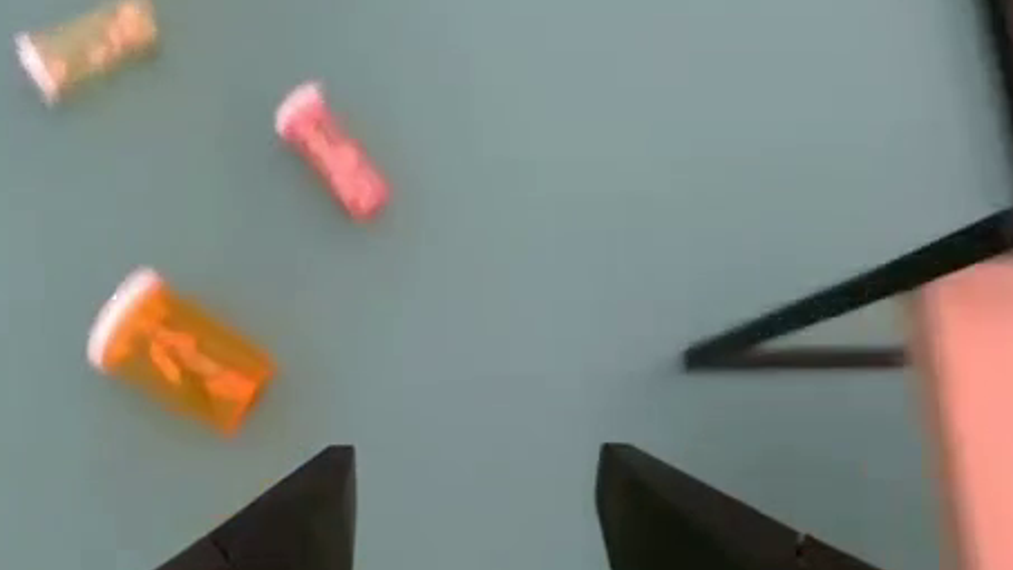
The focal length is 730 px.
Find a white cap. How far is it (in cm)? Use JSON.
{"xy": [141, 280], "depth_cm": 30.3}
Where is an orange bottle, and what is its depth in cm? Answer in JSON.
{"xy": [166, 347], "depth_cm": 30.2}
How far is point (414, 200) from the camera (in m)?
0.355
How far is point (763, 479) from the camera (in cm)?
34.4
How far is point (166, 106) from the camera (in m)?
0.352
